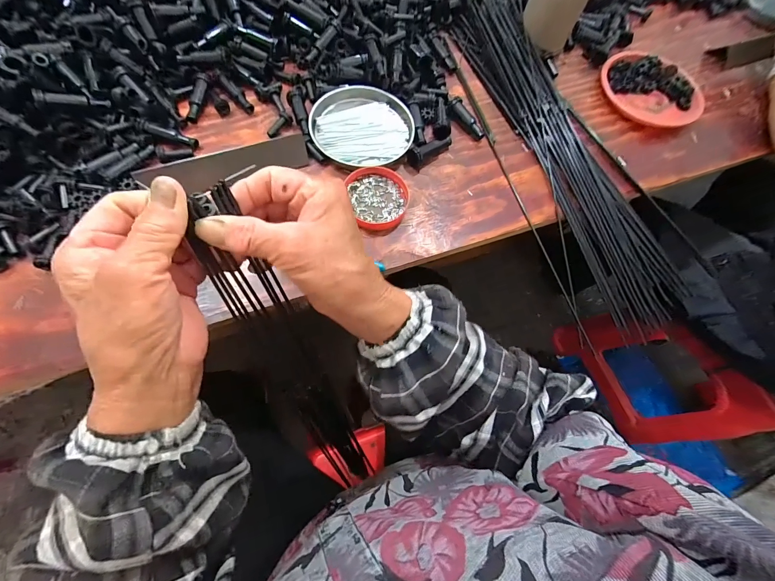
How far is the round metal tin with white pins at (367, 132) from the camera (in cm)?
43.9
